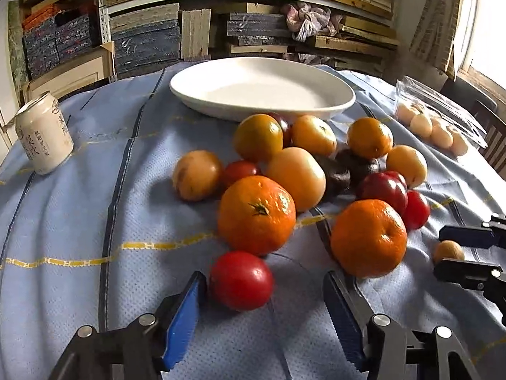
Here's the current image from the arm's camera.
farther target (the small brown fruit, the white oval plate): The white oval plate
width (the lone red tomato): 3 cm
